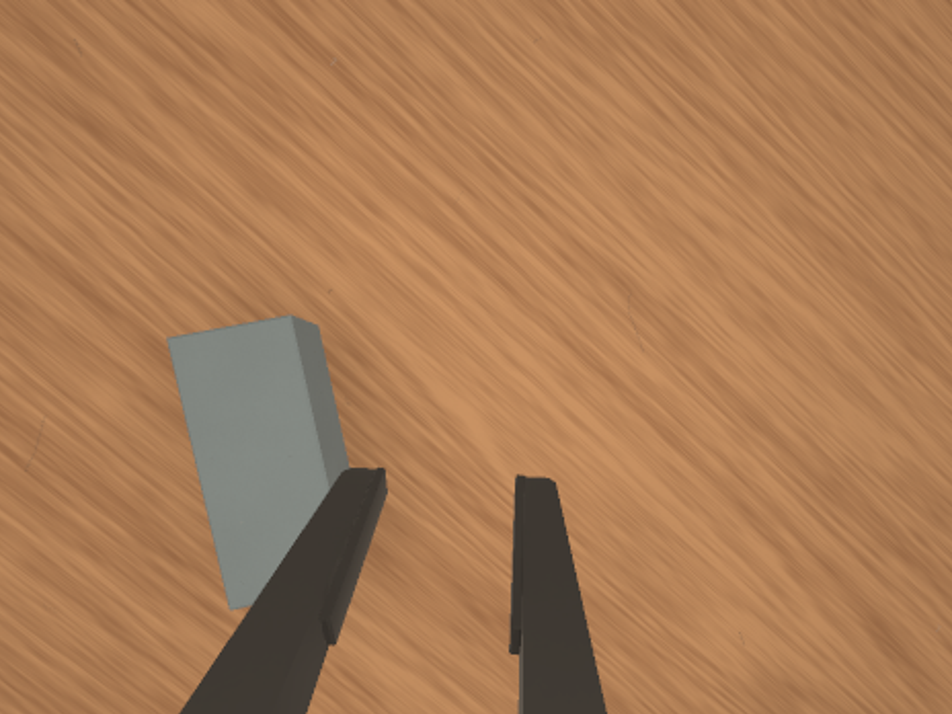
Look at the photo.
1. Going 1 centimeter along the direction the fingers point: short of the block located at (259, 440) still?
yes
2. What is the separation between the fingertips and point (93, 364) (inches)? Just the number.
5.1
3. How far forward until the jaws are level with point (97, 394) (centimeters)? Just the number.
5.5
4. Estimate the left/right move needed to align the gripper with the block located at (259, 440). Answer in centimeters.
left: 5.4
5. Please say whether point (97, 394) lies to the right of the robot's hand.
no
